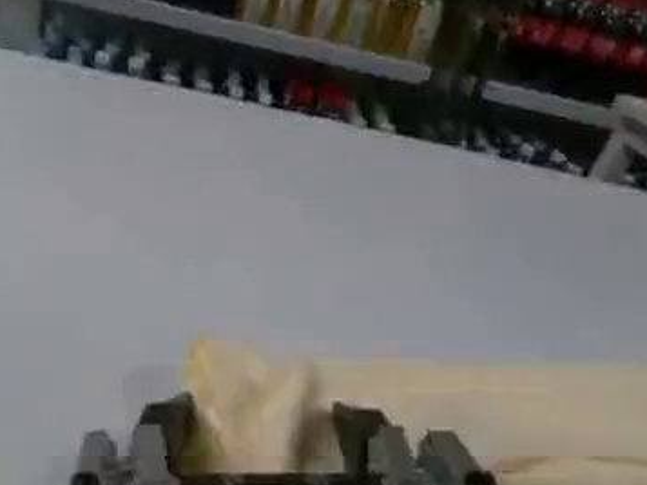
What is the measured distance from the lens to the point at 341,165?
44.4cm

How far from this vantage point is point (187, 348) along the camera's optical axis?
9.53 inches

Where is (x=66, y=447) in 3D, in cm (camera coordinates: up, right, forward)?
(-6.8, -8.5, 18.5)

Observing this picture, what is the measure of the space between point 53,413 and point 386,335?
0.16 meters

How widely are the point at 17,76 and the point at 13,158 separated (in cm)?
13.1

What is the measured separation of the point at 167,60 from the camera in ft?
4.24

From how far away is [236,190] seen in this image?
36.7cm

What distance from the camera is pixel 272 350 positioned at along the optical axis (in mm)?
258

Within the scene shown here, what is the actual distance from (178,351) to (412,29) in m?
1.19

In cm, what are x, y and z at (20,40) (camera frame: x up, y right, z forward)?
(43.0, -63.8, 120.1)

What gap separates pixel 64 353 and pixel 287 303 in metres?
0.11

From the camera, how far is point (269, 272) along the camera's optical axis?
0.30 m

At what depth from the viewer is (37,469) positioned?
0.574ft

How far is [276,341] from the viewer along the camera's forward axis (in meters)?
0.26

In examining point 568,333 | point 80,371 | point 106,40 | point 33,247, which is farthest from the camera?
point 106,40

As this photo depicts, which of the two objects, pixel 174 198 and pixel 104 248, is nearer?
pixel 104 248

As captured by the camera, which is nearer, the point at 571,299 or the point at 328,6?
the point at 571,299

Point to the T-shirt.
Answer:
(254, 397)
